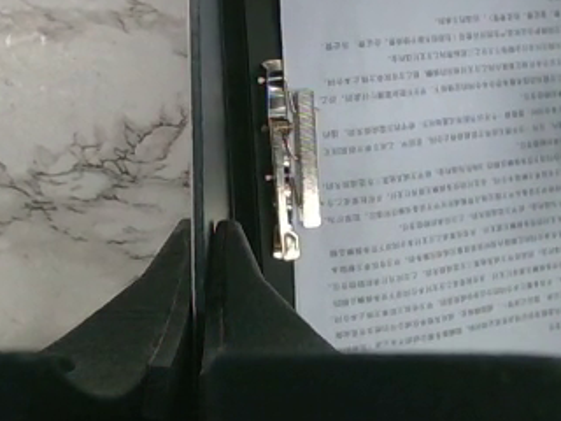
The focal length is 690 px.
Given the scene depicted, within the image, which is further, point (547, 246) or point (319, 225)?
point (547, 246)

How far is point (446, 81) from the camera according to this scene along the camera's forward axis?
366mm

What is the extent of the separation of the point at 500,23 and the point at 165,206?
8.05 inches

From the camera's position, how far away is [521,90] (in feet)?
1.245

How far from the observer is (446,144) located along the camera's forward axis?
37.1 cm

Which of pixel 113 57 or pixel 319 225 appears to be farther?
pixel 319 225

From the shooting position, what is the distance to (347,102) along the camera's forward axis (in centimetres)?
35.1

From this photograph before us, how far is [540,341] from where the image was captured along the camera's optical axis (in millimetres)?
406

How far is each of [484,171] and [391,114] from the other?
6.3 cm

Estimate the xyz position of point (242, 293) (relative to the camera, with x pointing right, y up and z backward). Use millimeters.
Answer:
(-6, -12, -101)

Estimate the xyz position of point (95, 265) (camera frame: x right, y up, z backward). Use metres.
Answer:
(-0.091, -0.027, -0.337)

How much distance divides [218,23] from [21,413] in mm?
309

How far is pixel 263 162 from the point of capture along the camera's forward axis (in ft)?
1.127

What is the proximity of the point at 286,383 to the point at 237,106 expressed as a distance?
12.16 inches

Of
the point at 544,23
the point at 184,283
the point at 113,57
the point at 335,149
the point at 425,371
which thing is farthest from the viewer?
the point at 544,23

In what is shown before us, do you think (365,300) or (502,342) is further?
(502,342)

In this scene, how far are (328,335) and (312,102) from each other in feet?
0.402

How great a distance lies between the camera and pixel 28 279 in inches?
12.95

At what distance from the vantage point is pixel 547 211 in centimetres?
39.5

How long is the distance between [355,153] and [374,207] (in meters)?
0.031

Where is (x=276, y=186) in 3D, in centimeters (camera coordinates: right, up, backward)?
(-0.2, 1.2, -34.4)

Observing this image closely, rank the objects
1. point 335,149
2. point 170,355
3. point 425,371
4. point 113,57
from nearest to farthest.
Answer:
point 425,371 → point 170,355 → point 113,57 → point 335,149

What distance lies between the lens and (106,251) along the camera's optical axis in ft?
1.105
